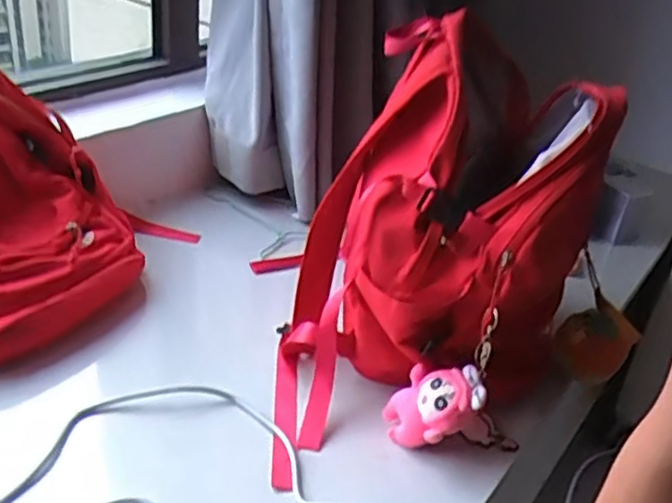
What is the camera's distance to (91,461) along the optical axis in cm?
73.2

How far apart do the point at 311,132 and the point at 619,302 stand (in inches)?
26.41

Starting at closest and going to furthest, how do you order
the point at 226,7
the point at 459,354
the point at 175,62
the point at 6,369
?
1. the point at 459,354
2. the point at 6,369
3. the point at 226,7
4. the point at 175,62

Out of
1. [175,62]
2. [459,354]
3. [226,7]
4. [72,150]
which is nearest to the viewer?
[459,354]

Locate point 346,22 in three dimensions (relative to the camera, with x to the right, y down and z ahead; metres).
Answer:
(0.016, -0.347, 1.035)

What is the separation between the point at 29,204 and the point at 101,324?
7.26 inches

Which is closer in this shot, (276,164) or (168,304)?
(168,304)

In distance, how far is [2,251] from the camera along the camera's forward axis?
0.843m

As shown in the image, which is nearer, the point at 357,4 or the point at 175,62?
the point at 357,4

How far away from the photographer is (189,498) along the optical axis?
707 millimetres

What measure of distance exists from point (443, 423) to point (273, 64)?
60.9 centimetres

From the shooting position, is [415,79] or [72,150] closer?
[415,79]

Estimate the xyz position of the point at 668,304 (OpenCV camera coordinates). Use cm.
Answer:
(61.8, 9.9, 127.2)

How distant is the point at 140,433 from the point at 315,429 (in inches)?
7.69

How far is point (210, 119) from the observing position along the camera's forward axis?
1143 millimetres

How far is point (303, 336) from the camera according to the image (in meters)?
0.816

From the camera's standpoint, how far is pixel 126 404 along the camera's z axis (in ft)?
2.517

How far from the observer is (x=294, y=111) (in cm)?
104.2

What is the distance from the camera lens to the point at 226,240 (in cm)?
110.0

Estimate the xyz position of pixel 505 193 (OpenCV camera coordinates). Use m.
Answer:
(0.169, -0.058, 0.681)

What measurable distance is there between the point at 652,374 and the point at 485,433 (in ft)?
2.153

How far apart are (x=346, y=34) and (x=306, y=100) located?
11.8 cm

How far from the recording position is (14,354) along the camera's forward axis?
82.6cm
